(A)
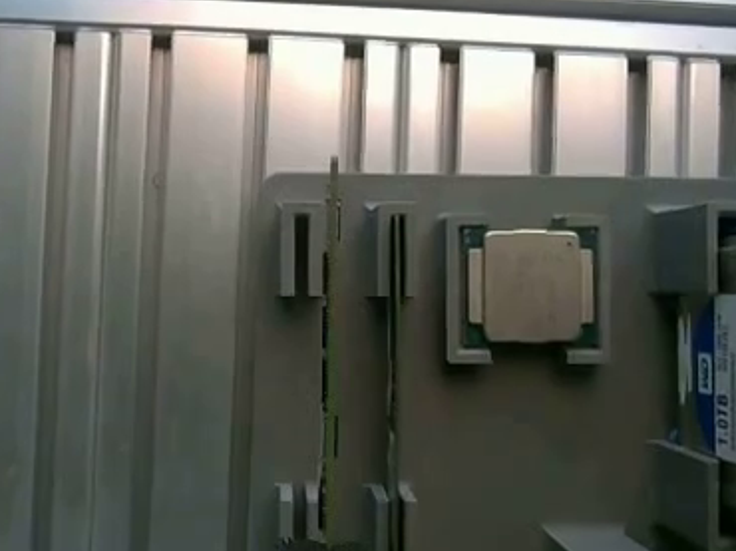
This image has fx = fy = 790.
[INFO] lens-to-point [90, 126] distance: 0.31 meters.
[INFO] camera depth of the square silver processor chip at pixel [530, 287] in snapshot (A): 0.31 meters.
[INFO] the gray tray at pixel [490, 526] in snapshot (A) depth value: 0.32 meters.
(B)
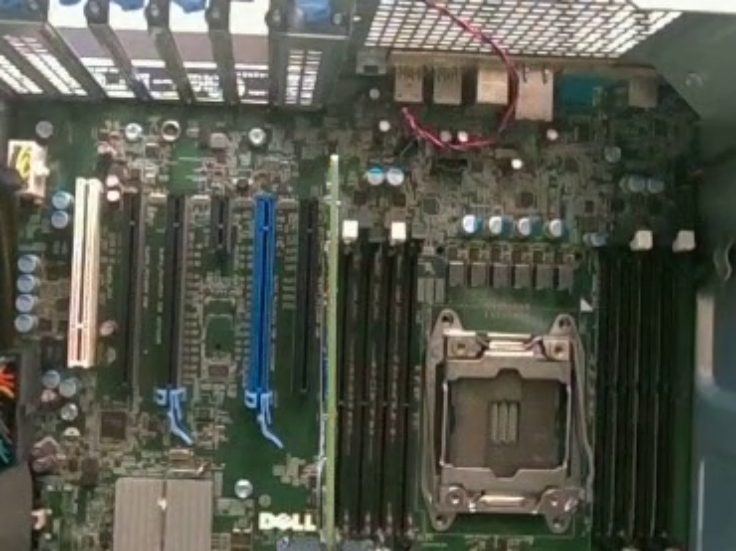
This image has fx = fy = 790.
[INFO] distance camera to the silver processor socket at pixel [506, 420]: 0.37 meters.
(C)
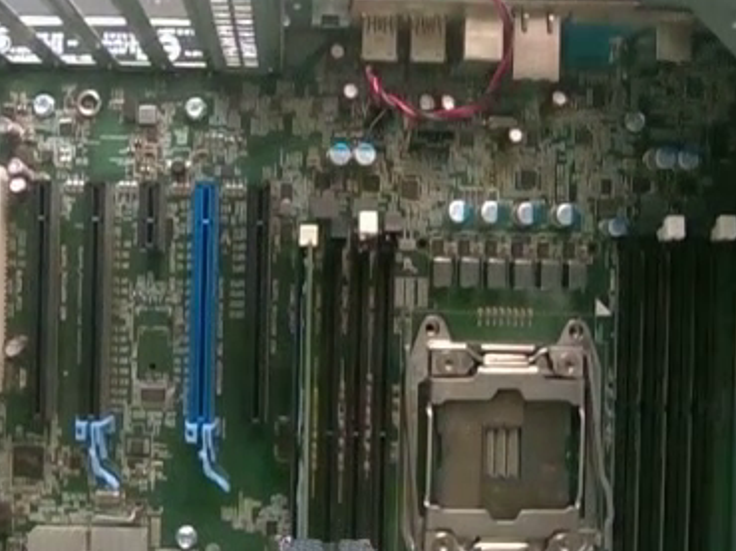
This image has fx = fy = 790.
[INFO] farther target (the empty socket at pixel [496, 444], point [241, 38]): The empty socket at pixel [496, 444].
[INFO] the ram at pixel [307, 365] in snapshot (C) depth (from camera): 0.30 meters.
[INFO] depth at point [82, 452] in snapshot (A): 0.30 meters.
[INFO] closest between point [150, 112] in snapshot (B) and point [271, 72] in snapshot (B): Point [271, 72] in snapshot (B).
